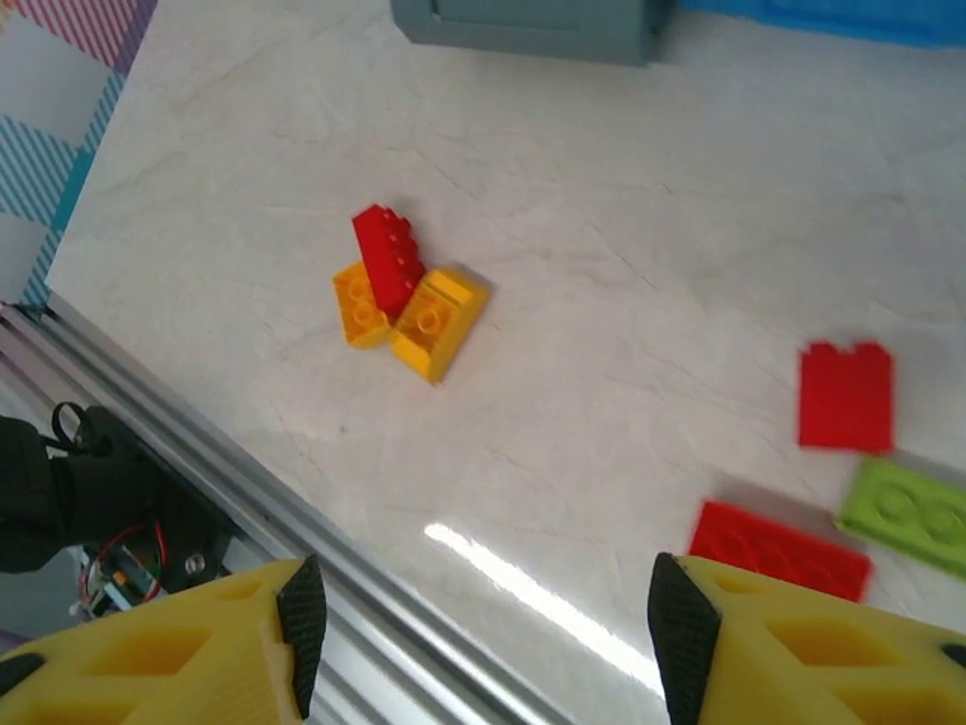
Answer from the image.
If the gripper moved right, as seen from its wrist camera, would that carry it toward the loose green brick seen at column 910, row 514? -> Yes.
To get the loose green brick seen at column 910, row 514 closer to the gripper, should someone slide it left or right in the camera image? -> Left.
